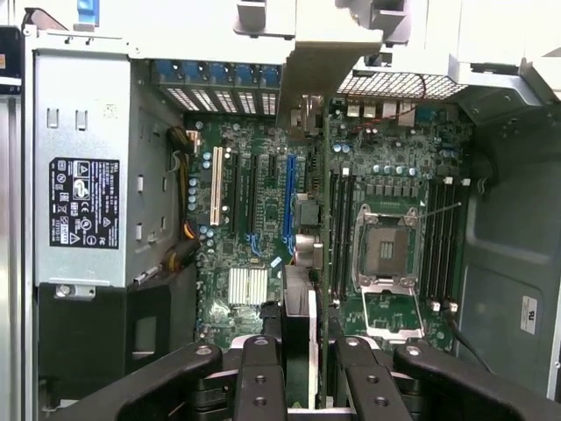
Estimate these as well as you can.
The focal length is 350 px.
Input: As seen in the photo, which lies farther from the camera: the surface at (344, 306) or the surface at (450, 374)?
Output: the surface at (344, 306)
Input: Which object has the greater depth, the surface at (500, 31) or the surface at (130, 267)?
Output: the surface at (500, 31)
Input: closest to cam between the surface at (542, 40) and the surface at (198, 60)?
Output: the surface at (198, 60)
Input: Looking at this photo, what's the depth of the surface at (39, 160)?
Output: roughly 9.6 in
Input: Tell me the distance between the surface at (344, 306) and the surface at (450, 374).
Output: roughly 12.5 in
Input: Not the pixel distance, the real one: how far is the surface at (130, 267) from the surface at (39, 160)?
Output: roughly 3.9 in
